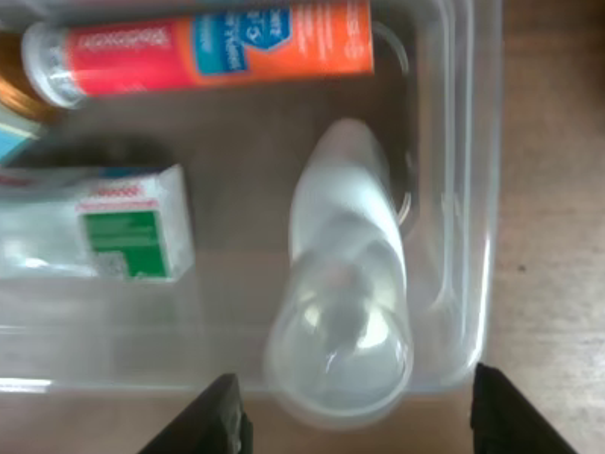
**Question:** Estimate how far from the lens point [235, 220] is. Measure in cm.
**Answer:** 25.2 centimetres

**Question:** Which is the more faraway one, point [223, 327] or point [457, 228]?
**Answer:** point [223, 327]

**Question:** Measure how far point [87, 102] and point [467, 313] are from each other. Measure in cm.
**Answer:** 21.5 centimetres

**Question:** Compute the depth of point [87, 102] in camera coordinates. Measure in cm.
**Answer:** 24.3 centimetres

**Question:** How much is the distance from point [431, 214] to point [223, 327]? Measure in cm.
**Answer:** 12.8 centimetres

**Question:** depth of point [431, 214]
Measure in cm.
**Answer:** 23.4 centimetres

